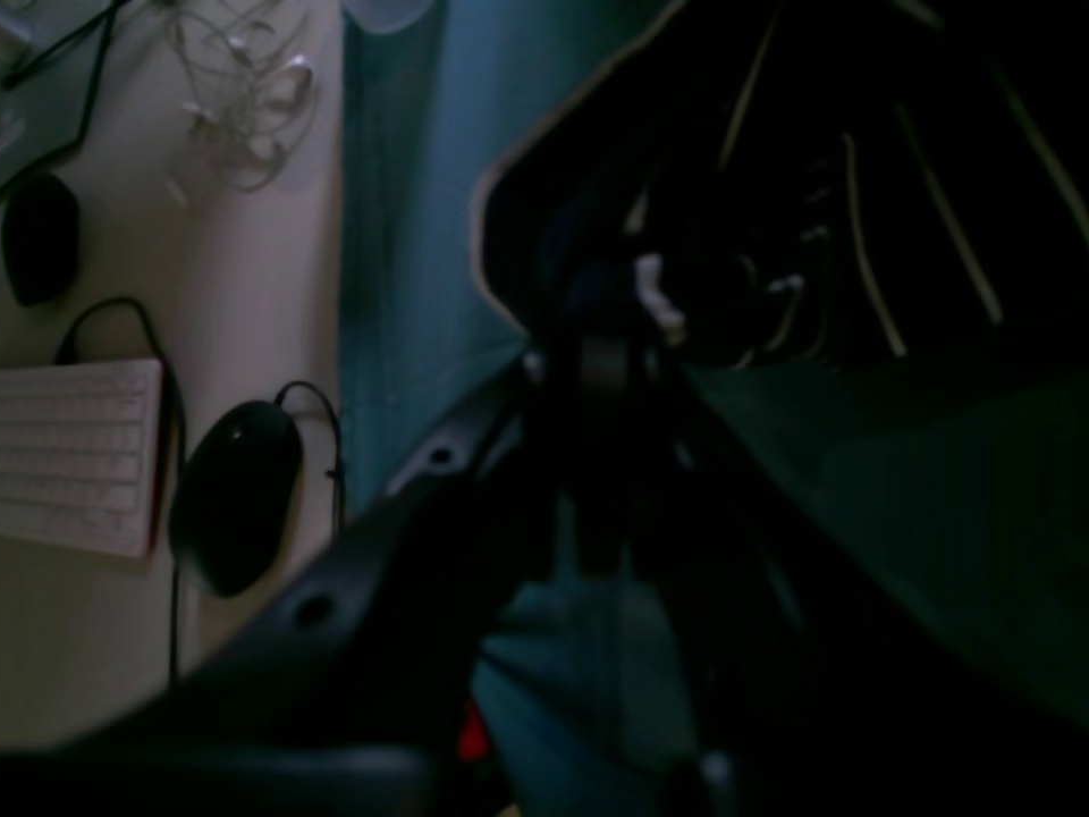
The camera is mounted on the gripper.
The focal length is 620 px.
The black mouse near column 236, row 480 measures 61 mm across.
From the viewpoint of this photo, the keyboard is 434 mm away.
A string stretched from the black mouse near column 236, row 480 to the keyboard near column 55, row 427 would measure 225 mm.
